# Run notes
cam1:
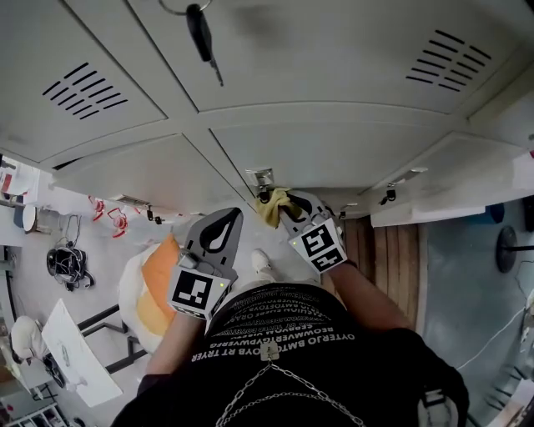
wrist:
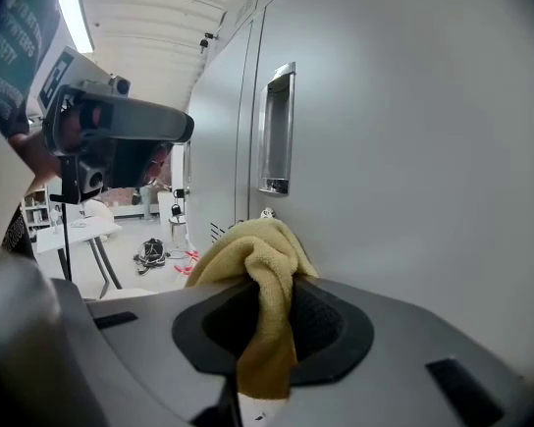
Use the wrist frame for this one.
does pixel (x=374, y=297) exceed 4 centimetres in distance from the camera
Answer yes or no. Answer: Yes
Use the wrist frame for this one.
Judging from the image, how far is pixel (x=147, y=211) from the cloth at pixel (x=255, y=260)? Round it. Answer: 495 centimetres
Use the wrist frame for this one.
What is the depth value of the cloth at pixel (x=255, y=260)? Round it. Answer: 10 centimetres
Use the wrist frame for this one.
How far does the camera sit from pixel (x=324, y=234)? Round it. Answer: 8 centimetres
